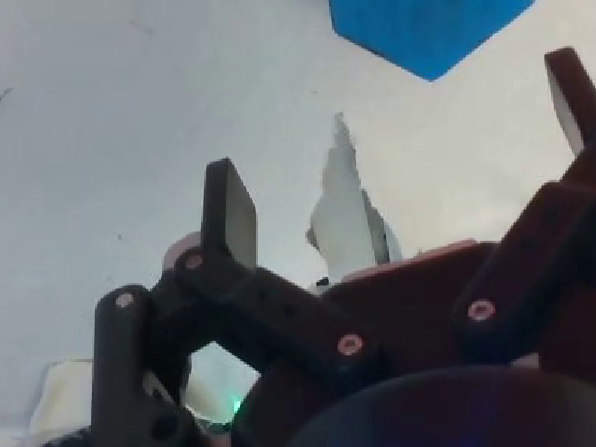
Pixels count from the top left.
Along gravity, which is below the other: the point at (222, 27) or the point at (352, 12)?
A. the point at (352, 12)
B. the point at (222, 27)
B

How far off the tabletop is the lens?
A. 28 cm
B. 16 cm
A

